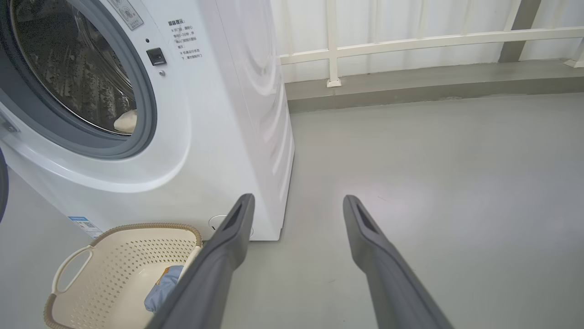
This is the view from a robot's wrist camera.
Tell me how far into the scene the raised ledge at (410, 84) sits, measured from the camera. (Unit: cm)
The camera sees the raised ledge at (410, 84) at a depth of 102 cm.
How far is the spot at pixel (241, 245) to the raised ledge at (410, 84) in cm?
Straight-line distance, the spot at pixel (241, 245) to the raised ledge at (410, 84): 116 cm.
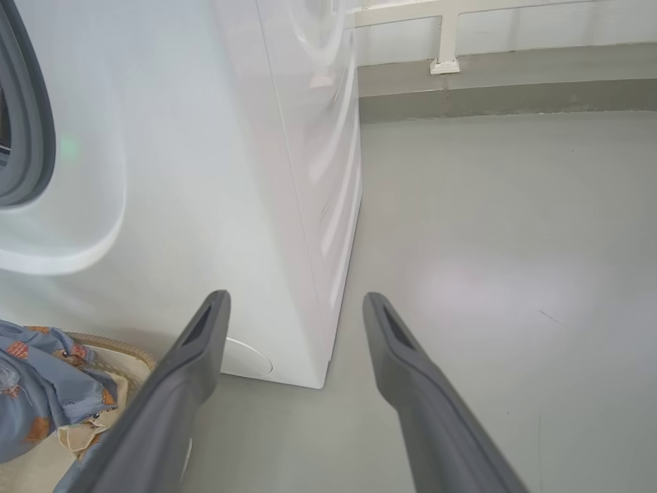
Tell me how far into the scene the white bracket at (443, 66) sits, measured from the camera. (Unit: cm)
The camera sees the white bracket at (443, 66) at a depth of 90 cm.
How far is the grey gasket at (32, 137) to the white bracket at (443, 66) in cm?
Straight-line distance, the grey gasket at (32, 137) to the white bracket at (443, 66): 93 cm.
